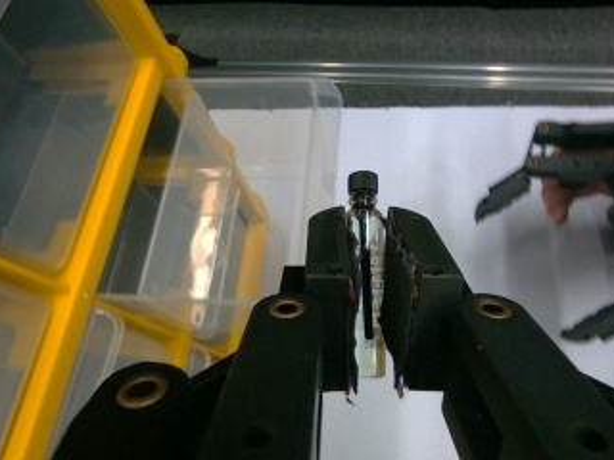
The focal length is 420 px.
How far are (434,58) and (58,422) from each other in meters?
1.319

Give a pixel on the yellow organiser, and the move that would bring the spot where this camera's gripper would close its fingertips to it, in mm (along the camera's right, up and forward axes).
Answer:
(102, 259), offset (-101, -5, 66)

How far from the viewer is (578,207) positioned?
14.25 inches

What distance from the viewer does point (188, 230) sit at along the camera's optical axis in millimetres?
235

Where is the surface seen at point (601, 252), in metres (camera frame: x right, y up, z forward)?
(0.253, -0.019, 0.343)

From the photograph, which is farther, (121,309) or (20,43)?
(121,309)

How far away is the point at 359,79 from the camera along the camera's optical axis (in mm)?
1234

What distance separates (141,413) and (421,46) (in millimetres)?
1390

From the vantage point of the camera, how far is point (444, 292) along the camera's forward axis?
0.075 metres

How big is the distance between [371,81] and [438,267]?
1.244m

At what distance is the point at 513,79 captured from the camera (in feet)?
3.788

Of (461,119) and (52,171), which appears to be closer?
(52,171)

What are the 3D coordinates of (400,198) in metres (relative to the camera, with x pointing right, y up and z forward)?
(0.090, 0.030, 0.396)

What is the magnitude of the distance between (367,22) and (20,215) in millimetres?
1388

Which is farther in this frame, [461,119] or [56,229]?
[461,119]

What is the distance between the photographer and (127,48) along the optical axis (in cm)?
20.3

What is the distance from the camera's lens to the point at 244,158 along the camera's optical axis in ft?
0.959

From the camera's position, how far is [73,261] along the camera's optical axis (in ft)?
0.555
